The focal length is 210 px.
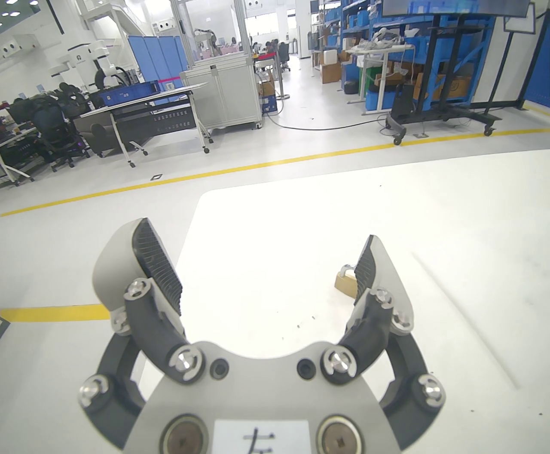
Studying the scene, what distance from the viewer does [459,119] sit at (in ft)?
7.51

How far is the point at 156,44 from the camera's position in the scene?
225.04 inches

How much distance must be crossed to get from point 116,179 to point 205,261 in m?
2.91

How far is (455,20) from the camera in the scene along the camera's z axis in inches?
66.74

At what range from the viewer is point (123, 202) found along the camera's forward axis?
2.11 meters

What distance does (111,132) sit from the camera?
9.931 feet

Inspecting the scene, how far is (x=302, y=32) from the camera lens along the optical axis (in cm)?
613.5

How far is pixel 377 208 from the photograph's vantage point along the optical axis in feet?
1.30

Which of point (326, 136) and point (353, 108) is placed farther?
point (353, 108)

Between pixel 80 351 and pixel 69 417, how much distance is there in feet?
1.03

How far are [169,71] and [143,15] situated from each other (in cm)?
148.7

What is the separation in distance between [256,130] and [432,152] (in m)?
2.19

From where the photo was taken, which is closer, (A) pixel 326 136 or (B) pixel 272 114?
(A) pixel 326 136

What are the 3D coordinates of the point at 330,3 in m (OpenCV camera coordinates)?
(1.728, -6.150, 5.179)

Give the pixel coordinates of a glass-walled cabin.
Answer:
(215, 65)

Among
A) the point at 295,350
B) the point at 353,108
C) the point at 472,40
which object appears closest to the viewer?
the point at 295,350

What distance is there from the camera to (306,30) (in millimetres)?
6105

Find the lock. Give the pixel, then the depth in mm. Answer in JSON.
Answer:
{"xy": [346, 282], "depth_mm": 270}

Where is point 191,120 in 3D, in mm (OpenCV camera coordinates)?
(-978, -1388, 2619)
